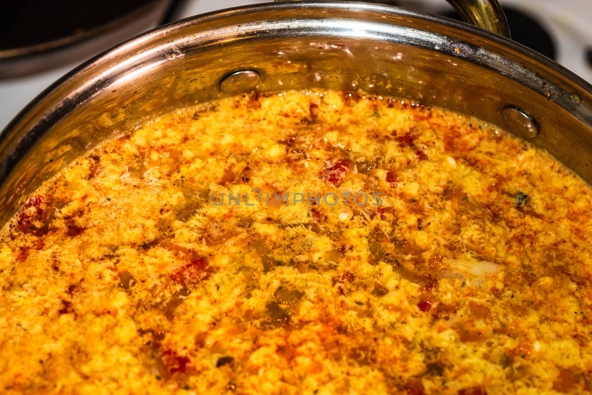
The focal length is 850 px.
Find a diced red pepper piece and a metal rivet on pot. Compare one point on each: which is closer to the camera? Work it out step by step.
Diced red pepper piece: at (192, 272), depth ≈ 30.5 cm
Metal rivet on pot: at (239, 81), depth ≈ 34.6 cm
Comparison: 30.5 < 34.6
Closer to the camera: diced red pepper piece
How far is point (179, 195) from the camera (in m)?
0.324
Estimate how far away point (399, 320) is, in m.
0.296
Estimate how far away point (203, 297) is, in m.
0.299
